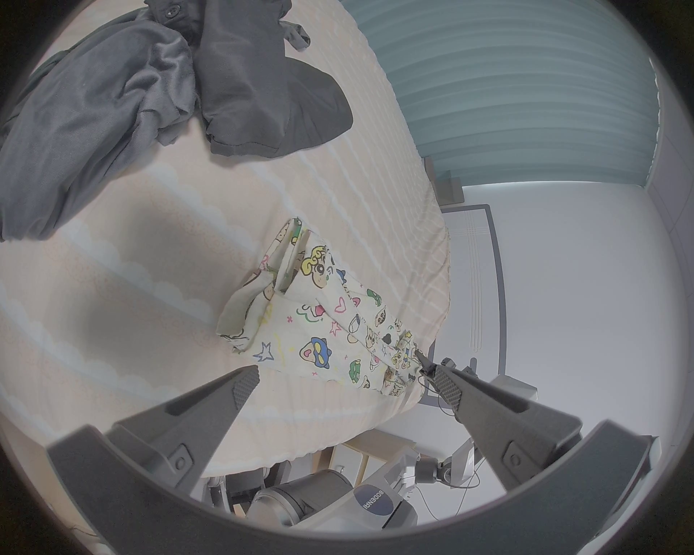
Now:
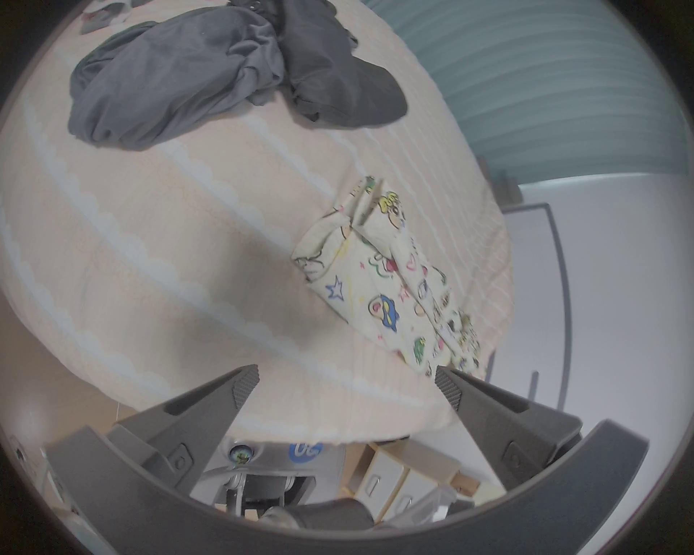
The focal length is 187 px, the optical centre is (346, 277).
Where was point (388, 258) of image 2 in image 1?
[316, 305]
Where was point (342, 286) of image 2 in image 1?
[271, 346]
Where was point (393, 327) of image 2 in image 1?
[325, 366]
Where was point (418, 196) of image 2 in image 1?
[354, 219]
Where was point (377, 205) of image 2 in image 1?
[300, 268]
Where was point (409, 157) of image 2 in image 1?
[347, 177]
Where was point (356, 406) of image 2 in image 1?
[300, 432]
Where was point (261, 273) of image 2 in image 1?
[190, 351]
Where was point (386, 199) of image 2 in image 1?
[310, 259]
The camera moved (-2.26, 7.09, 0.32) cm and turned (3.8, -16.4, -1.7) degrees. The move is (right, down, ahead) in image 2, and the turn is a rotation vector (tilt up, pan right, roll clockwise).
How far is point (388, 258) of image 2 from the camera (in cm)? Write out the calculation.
In image 1: (316, 305)
Lens distortion: small
Without the rotation = (316, 305) rotated by (-3.8, 16.4, 1.7) degrees = (369, 318)
Parallax in y = 318 - 258 = 60 px
Pixels from centre = 318 - 277 = 41 px
Depth = (focal length * move down - pixels from centre * move ahead) / parallax = (187 * 7.09 - 41 * 0.32) / 60 = (1325.83 - 13.12) / 60 = 1312.71 / 60 = 21.9 cm
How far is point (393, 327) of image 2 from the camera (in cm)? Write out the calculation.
In image 1: (325, 366)
Lens distortion: small
Without the rotation = (325, 366) rotated by (-3.8, 16.4, 1.7) degrees = (376, 383)
Parallax in y = 383 - 327 = 56 px
Pixels from centre = 383 - 277 = 106 px
Depth = (focal length * move down - pixels from centre * move ahead) / parallax = (187 * 7.09 - 106 * 0.32) / 56 = (1325.83 - 33.92) / 56 = 1291.91 / 56 = 23.1 cm
